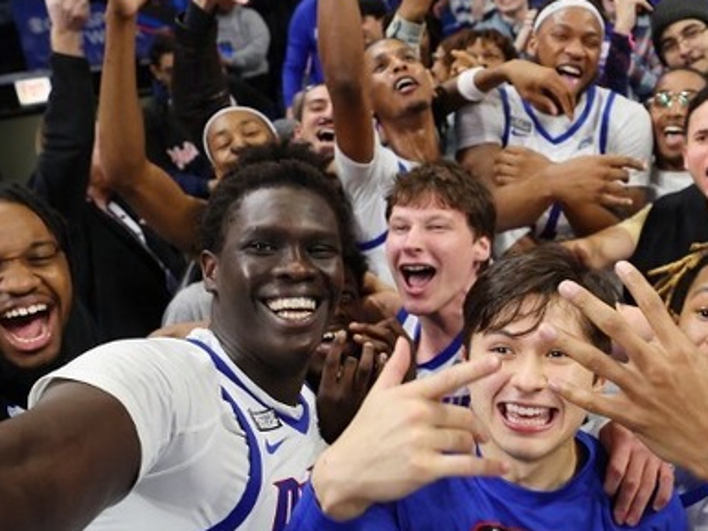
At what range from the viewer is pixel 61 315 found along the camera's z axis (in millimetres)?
2740

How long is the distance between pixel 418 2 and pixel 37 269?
249cm

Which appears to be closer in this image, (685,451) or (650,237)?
(685,451)

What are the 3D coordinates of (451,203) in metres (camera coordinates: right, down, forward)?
(0.33, -0.21, 3.03)

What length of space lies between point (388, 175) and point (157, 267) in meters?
1.15

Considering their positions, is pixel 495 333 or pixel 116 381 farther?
pixel 495 333

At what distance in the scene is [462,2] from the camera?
399 inches

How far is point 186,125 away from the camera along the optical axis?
5072mm

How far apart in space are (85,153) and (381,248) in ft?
3.97

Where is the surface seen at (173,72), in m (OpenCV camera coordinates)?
(-0.93, -1.03, 5.06)

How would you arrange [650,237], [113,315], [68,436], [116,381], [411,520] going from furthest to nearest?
1. [113,315]
2. [650,237]
3. [411,520]
4. [116,381]
5. [68,436]

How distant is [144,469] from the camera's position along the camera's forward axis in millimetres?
1533

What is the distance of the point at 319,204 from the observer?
2337mm

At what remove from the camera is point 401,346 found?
158 centimetres

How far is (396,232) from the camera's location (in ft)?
10.1

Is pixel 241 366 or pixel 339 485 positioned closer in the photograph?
pixel 339 485

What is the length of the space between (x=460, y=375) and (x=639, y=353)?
0.88 feet

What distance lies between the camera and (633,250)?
3.51 metres

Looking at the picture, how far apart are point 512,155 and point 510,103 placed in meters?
0.57

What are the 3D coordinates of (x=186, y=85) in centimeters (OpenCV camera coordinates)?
(-85, -94, 494)

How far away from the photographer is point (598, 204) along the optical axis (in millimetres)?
3806

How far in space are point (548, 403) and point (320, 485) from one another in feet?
2.15

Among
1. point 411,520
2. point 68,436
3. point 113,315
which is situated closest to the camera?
point 68,436
